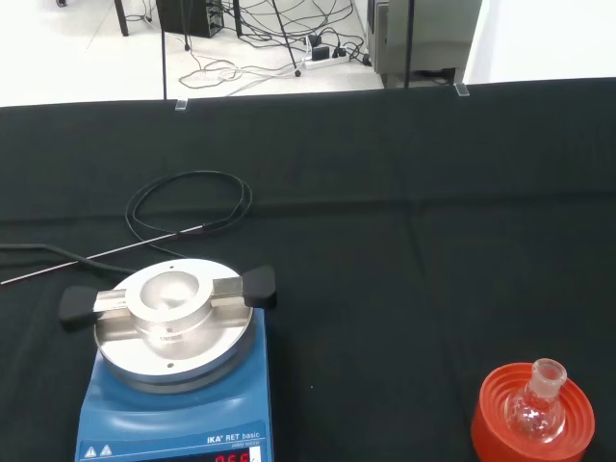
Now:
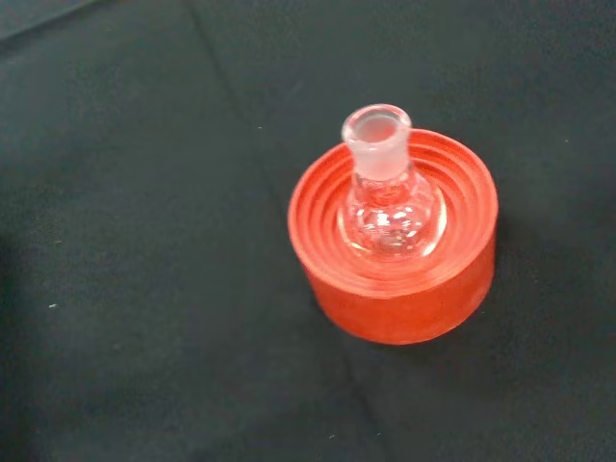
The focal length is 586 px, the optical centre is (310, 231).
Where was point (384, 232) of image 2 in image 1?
[529, 421]
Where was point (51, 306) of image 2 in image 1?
[311, 387]
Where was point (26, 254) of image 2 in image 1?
[297, 347]
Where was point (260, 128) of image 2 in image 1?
[449, 325]
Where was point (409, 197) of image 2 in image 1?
[550, 410]
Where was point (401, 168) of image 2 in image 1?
[553, 395]
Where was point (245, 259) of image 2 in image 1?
[430, 402]
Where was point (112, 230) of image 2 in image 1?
[350, 352]
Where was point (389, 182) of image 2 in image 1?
[544, 398]
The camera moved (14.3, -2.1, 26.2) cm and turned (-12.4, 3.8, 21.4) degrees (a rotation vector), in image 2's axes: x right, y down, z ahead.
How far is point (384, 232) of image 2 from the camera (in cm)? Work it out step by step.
In image 1: (529, 421)
Lens distortion: small
Corrected for the turn = (529, 421) rotated by (12.4, -3.8, -21.4) degrees = (509, 208)
Shift in x = 509 - 384 = 125 px
Pixels from centre = 509 - 310 = 199 px
Depth = (focal length * move right - pixels from centre * move ahead) / shift = (586 * 14.3 - 199 * 26.2) / 125 = (8379.8 - 5213.8) / 125 = 3166 / 125 = 25.3 cm
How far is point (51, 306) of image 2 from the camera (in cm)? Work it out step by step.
In image 1: (311, 387)
Lens distortion: small
Corrected for the turn = (311, 387) rotated by (12.4, -3.8, -21.4) degrees = (305, 256)
Shift in x = 305 - 51 = 254 px
Pixels from centre = 305 - 310 = -5 px
Depth = (focal length * move right - pixels from centre * move ahead) / shift = (586 * 14.3 - (-5) * 26.2) / 254 = (8379.8 - (-131)) / 254 = 8510.8 / 254 = 33.5 cm
